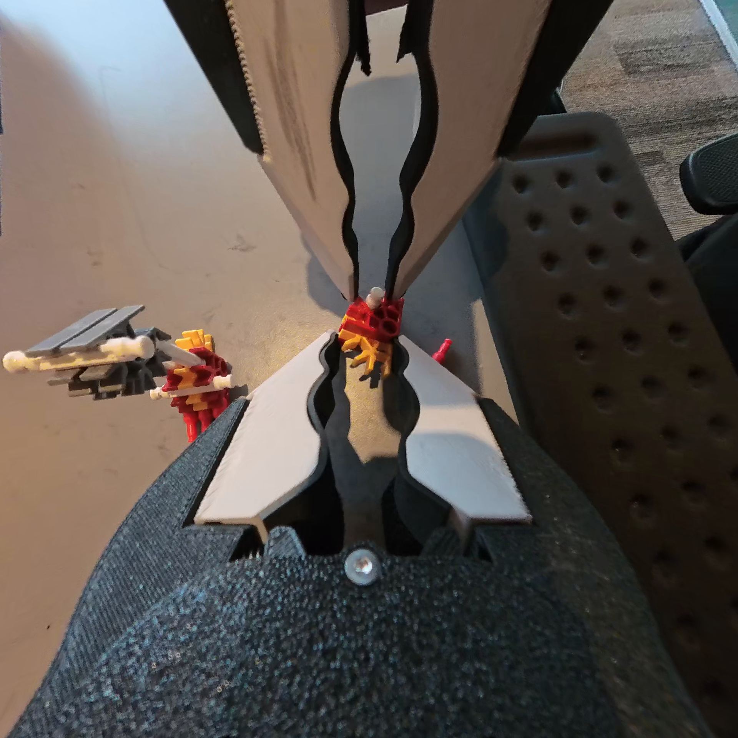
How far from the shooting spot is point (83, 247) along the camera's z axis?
16.0 centimetres

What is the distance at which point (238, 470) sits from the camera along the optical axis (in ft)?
0.236

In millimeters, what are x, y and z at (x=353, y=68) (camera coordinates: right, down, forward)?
(-10, -185, 190)

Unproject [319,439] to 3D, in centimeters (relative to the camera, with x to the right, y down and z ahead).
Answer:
(-1.3, 1.8, 8.0)

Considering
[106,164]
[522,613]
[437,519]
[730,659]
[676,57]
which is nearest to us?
[522,613]

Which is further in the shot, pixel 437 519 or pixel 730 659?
pixel 730 659

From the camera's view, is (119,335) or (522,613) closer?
(522,613)

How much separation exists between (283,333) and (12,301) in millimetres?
134

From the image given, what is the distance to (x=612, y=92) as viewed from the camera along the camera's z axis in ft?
3.689

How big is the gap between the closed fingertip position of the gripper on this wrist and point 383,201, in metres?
0.081

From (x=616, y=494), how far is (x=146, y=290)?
23.2 centimetres

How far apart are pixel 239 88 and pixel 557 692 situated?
0.122m

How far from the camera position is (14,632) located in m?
0.124

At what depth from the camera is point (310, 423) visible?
0.280 ft

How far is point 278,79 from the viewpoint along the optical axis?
70 mm

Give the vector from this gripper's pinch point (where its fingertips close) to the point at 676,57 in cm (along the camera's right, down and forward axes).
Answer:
(116.3, -116.1, 101.9)

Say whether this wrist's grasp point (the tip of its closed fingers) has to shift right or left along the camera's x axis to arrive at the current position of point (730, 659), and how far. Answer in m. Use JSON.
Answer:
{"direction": "right", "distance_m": 0.131}

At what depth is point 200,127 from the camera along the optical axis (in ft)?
0.583

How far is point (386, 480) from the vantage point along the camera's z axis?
0.142 m

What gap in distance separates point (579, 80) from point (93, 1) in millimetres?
1564

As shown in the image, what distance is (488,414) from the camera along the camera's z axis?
0.088 metres

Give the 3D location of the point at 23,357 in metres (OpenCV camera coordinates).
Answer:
(-0.087, -0.003, 0.078)

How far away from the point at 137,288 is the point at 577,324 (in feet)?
0.698

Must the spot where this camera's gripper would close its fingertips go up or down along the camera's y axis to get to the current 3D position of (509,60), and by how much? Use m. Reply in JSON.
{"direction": "up", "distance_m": 0.053}

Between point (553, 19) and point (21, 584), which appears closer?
point (553, 19)

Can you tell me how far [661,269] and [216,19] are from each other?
0.192 meters

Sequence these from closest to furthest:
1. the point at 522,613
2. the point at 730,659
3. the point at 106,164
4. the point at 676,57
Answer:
the point at 522,613, the point at 730,659, the point at 106,164, the point at 676,57
